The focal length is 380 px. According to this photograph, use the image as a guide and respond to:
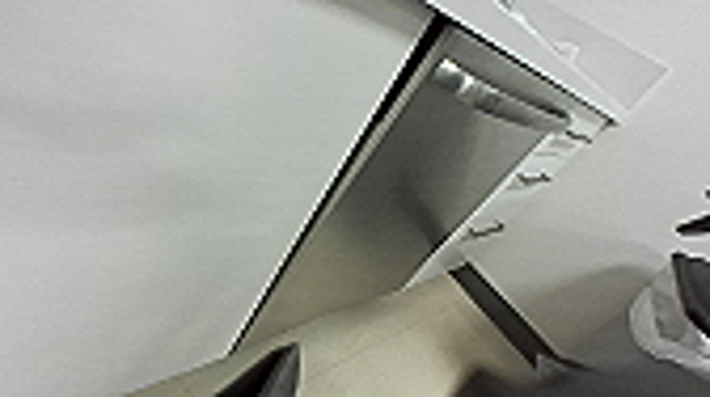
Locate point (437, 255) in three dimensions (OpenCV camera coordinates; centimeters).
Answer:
(26.7, 18.5, 124.1)

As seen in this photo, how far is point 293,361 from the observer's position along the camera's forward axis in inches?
4.18

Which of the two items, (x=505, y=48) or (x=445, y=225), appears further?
(x=445, y=225)

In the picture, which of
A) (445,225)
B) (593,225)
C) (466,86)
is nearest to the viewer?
(466,86)

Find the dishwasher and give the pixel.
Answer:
[424,200]

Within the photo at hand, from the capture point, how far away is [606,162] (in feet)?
4.141

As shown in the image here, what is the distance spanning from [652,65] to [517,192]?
54.5cm

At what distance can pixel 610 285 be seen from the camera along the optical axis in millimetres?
1295

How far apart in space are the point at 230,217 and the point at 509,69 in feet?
1.480

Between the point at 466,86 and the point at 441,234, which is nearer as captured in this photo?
the point at 466,86

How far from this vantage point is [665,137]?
3.801 feet

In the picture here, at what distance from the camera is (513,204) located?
1338 mm

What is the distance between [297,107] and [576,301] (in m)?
1.357

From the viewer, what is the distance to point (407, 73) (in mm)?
480

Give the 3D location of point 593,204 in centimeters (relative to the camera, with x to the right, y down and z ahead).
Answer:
(80.9, 2.2, 130.0)

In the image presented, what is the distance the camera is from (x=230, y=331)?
0.741 m

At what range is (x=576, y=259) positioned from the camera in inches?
53.30

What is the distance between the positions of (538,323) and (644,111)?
0.817 m
